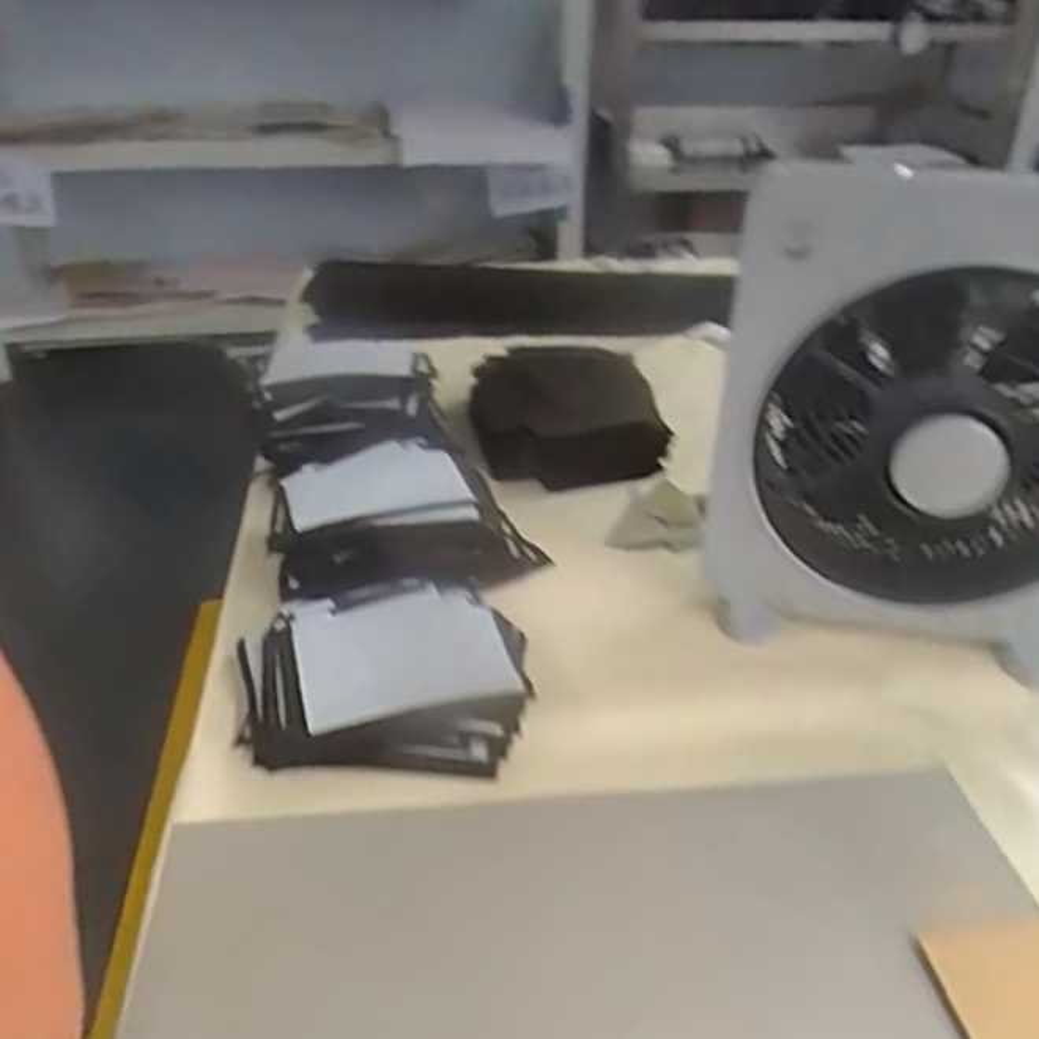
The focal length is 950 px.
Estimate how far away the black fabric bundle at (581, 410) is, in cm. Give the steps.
Edges: (468, 418), (661, 419)
Real span ~ 22.2 cm
Span in pixels = sqrt((661 - 468)**2 + (419 - 418)**2) = 193 px
Depth = focal length * real span / span in pixels = 950 * 22.2 / 193 = 109.3 cm
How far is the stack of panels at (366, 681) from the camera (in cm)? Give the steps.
Edges: (240, 673), (531, 683)
Real span ~ 22.7 cm
Span in pixels = sqrt((531 - 240)**2 + (683 - 673)**2) = 291 px
Depth = focal length * real span / span in pixels = 950 * 22.7 / 291 = 74.1 cm
